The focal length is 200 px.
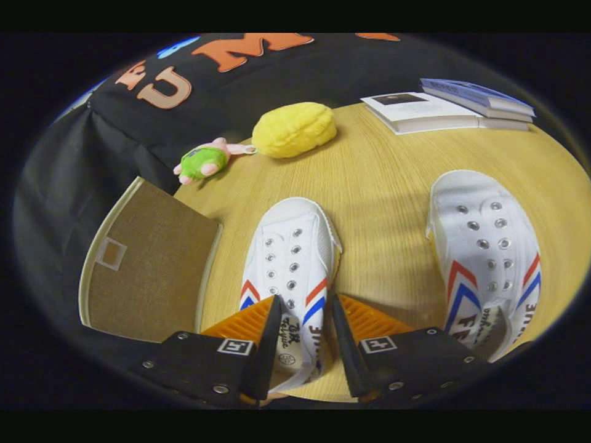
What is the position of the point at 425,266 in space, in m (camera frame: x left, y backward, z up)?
(-0.096, -0.125, -0.037)

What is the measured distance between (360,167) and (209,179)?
16.71 inches

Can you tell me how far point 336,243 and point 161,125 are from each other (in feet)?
3.09

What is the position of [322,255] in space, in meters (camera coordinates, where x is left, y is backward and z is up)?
(-0.019, -0.138, -0.027)

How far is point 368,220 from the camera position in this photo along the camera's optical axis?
17.7 centimetres

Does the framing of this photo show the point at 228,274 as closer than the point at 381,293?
No

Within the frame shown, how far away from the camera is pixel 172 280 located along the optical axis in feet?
0.65

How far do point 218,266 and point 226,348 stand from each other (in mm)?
205

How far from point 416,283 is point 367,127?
280mm

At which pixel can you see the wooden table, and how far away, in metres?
(380, 178), 0.200 metres

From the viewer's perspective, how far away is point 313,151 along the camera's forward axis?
1.003 ft

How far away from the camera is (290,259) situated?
0.15 m

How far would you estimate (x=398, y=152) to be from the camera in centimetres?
21.1

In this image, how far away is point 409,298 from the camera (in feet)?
0.39

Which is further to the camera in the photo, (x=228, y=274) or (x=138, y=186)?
(x=228, y=274)

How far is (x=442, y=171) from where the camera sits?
0.532 ft

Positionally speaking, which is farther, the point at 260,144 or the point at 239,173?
the point at 239,173

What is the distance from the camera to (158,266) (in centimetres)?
18.7

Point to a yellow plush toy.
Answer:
(293,130)

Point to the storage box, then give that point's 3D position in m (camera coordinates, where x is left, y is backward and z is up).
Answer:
[146, 264], at (0.166, -0.173, -0.052)
